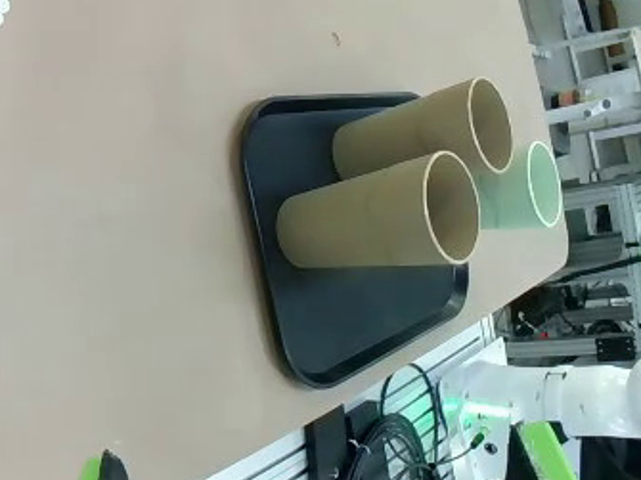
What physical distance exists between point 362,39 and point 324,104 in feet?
0.414

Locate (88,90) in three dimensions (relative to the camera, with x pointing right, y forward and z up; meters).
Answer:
(-0.165, 0.472, 0.108)

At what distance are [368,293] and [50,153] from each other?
359mm

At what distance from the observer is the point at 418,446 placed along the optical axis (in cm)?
98.5

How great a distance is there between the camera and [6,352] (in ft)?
1.324

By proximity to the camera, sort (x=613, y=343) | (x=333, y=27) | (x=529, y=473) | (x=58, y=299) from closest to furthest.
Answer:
(x=529, y=473), (x=58, y=299), (x=333, y=27), (x=613, y=343)

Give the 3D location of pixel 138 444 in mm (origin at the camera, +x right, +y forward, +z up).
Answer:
(-129, 471, -147)

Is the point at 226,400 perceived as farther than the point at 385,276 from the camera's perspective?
No

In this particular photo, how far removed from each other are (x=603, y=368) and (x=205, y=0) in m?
0.794

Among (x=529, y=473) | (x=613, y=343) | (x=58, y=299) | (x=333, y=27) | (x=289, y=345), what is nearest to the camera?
(x=529, y=473)

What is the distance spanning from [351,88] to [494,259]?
1.148 feet

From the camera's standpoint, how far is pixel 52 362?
1.402 feet

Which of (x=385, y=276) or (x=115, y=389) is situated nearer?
(x=115, y=389)

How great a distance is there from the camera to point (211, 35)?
0.572m

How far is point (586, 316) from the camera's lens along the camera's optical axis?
2737 mm

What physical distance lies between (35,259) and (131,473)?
167 mm

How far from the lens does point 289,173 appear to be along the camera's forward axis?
0.625 meters

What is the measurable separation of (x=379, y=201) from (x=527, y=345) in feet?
7.792

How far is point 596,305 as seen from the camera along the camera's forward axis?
272.3cm

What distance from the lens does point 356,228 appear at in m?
0.537

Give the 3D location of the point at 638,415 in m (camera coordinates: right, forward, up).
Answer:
(0.457, 0.901, -0.247)

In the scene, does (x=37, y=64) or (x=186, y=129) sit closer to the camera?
(x=37, y=64)

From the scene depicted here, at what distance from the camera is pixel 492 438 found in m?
1.074
